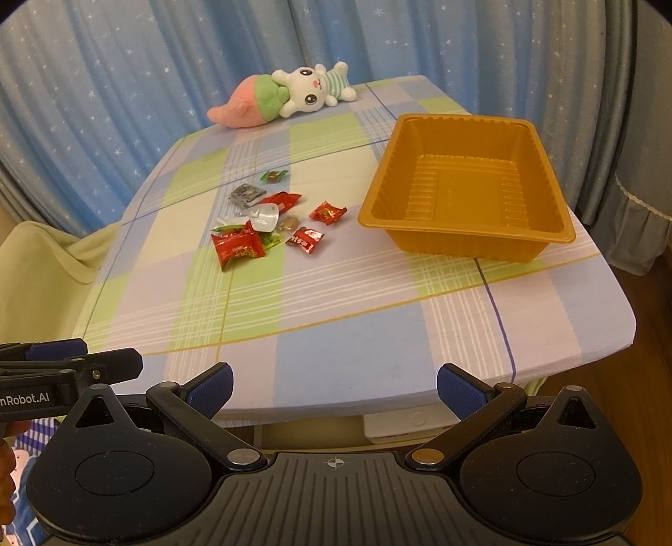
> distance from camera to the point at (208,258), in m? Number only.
0.432
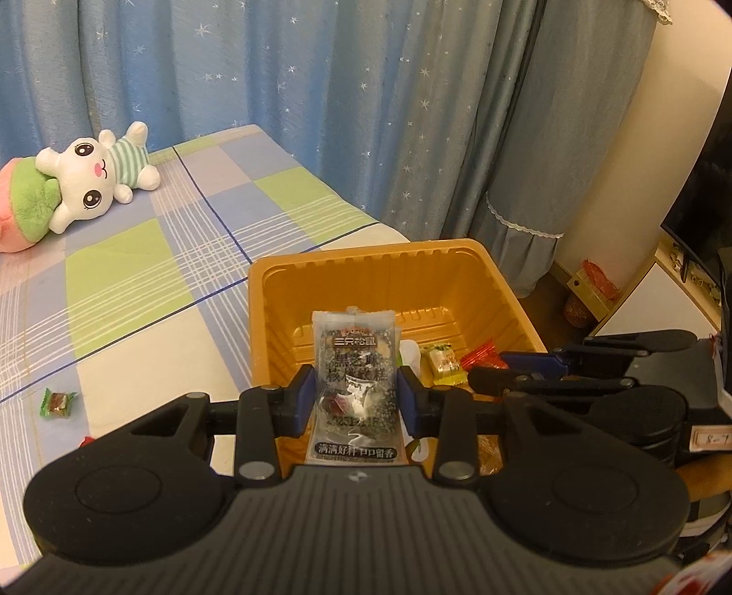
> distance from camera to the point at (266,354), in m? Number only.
0.216
